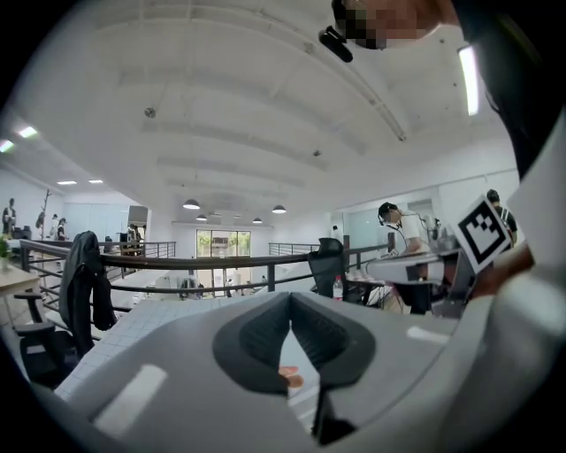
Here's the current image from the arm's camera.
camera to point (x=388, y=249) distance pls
248 cm
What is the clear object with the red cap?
A plastic bottle
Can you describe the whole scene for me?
A wide-angle view shows a gripper with dark jaws above a light-coloured surface in a bright, white-walled room. Beyond it are dark railings, chairs, hanging lamps and large windows in the distance. Several people are around the room, including one in a white top standing on the right.
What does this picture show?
It shows a fisheye view past a gripper's jaws into a spacious white indoor workspace with railings and people.
